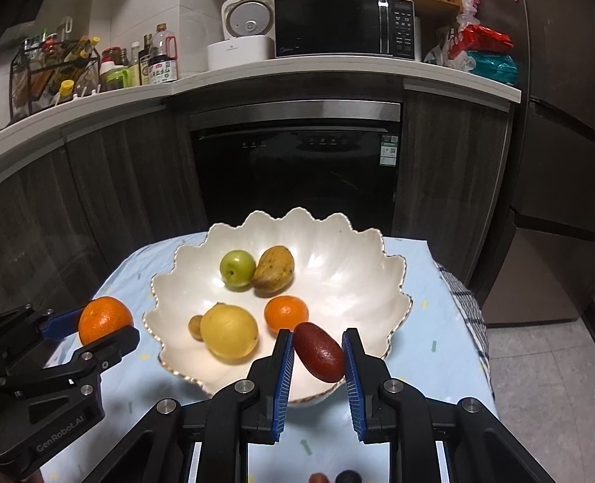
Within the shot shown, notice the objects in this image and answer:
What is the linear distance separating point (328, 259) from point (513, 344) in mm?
900

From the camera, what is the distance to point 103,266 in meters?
0.461

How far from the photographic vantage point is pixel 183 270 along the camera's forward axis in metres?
0.318

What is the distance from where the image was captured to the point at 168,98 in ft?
2.031

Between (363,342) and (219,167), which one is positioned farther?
(219,167)

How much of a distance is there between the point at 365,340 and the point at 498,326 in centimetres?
89.9

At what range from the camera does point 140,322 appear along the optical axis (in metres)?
0.302

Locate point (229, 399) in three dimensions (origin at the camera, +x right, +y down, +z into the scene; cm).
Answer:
(-2.0, 4.4, 6.3)

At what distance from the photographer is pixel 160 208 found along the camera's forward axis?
669 millimetres

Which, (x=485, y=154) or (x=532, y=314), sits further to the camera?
(x=532, y=314)

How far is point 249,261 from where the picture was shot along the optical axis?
0.331 metres

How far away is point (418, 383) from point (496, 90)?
70.3 centimetres

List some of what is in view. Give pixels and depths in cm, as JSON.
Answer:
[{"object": "dark red oval fruit", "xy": [318, 351], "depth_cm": 9.9}, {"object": "small brown nut-like fruit", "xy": [196, 326], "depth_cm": 26.0}, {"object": "oven", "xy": [296, 167], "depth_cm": 71.4}, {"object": "dark round fruit", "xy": [348, 481], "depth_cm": 13.3}, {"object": "light blue cloth", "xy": [437, 328], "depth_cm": 25.9}, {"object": "green fruit", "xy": [236, 268], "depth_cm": 32.5}]

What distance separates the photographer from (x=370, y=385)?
0.069 metres

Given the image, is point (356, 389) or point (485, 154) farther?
point (485, 154)

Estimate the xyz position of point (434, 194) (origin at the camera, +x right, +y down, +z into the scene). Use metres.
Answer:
(0.389, -0.144, 0.676)

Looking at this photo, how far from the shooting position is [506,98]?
0.443 m

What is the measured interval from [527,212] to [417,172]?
14.03 inches
